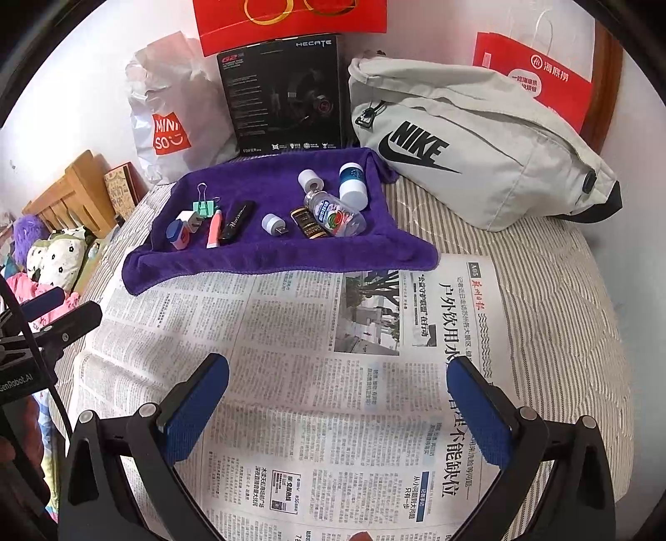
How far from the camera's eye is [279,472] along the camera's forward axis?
159 millimetres

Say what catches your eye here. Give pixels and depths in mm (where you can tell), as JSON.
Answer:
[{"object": "clear plastic bottle", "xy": [335, 214]}, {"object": "round white plug", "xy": [273, 224], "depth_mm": 290}]

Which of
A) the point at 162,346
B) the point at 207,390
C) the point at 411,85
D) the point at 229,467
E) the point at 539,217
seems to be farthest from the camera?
the point at 539,217

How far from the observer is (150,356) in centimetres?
22.0

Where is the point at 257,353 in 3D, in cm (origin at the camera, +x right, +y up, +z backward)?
(-7.7, -6.6, -22.7)

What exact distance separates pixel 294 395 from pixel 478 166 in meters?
0.312

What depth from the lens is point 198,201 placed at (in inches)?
14.51

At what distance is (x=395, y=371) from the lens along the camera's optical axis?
211 millimetres

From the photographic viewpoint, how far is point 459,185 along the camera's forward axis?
283 millimetres

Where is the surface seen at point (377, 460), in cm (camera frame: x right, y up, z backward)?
(3.1, -13.9, -16.3)

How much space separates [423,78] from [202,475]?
0.519 meters

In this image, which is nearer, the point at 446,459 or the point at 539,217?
the point at 446,459

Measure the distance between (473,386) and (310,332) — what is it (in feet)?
0.573

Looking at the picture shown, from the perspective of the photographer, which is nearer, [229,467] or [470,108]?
[229,467]

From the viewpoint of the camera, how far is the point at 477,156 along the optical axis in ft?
0.792

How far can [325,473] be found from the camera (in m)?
0.159

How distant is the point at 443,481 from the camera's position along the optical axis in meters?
0.149

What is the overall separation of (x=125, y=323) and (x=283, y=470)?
0.269 m
